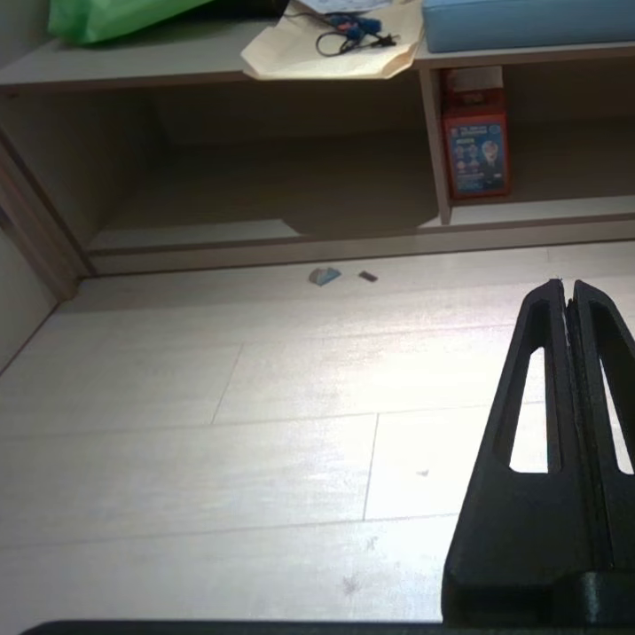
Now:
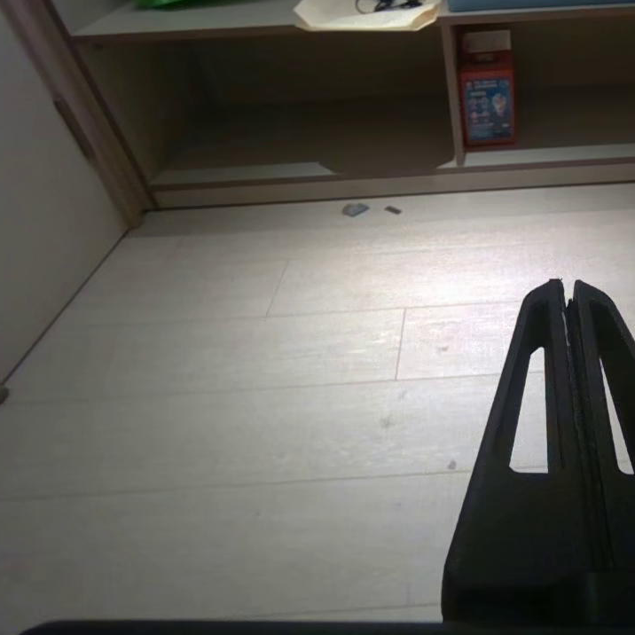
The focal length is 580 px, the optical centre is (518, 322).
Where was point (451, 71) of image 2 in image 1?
[432, 117]
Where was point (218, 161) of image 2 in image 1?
[167, 218]
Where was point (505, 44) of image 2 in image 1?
[497, 81]
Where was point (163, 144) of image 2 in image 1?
[103, 198]
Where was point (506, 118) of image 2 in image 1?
[498, 168]
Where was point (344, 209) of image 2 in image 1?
[311, 276]
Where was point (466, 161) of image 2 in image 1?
[453, 218]
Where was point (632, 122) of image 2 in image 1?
out of view
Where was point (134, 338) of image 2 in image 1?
[50, 454]
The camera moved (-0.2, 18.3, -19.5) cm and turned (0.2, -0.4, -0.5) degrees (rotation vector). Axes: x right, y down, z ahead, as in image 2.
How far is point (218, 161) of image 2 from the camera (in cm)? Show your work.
Same point in image 1: (167, 218)
Lens distortion: small
Without the rotation = (167, 218) rotated by (-0.2, 0.4, 0.5) degrees = (174, 217)
Parallax in y = 217 − 161 = 56 px
Pixels from centre = 217 − 322 = -105 px
Depth = (focal length × move down − pixels from centre × move ahead) ÷ parallax = (580 × 18.3 − (-105) × (-19.5)) ÷ 56 = (10614 − 2047.5) ÷ 56 = 8566.5 ÷ 56 = 153.0 cm
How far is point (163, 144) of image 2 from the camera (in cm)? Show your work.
Same point in image 1: (103, 198)
Lens distortion: small
Without the rotation = (103, 198) rotated by (-0.2, 0.4, 0.5) degrees = (110, 197)
Parallax in x = 110 − 163 = -53 px
Pixels from centre = 110 − 518 = -408 px
Depth = (focal length × move right − pixels from centre × move ahead) ÷ parallax = (580 × (-0.2) − (-408) × (-19.5)) ÷ (-53) = (-116 − 7956) ÷ (-53) = -8072 ÷ (-53) = 152.3 cm
